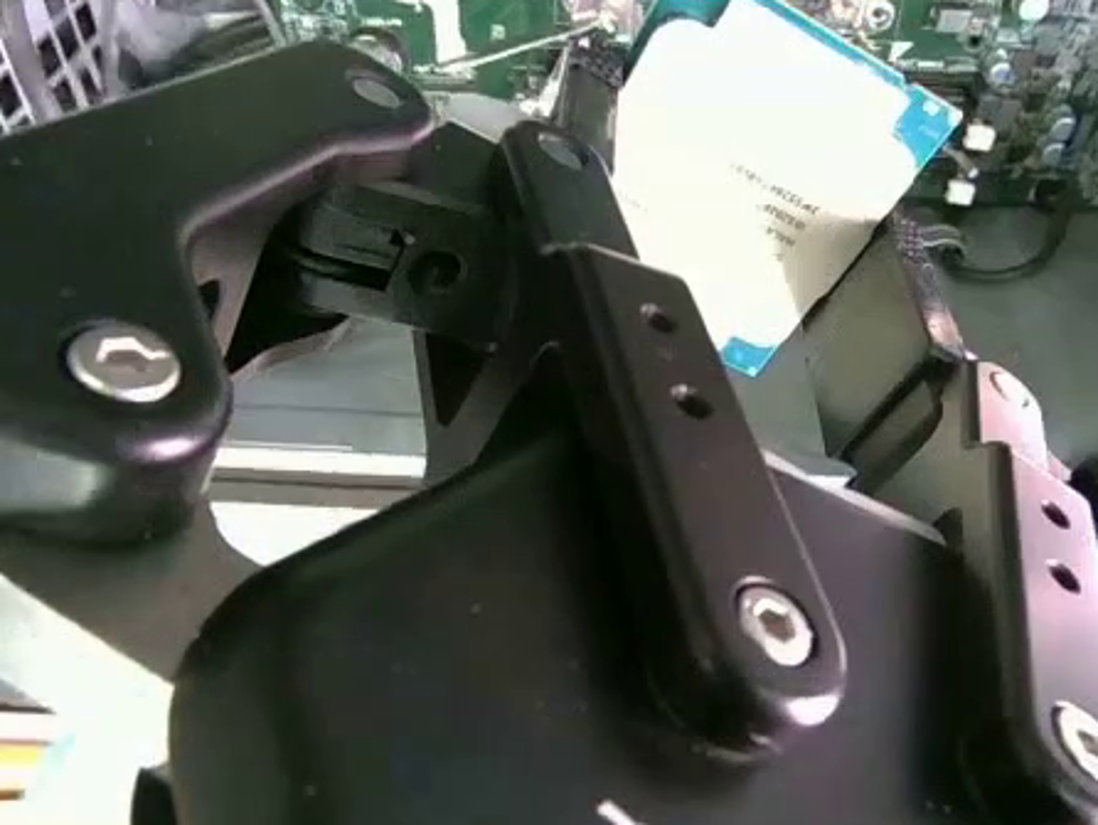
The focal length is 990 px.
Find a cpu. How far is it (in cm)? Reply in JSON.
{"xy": [789, 129], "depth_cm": 12.8}
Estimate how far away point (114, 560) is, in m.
0.06
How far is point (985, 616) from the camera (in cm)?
7.8
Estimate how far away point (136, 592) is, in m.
0.06
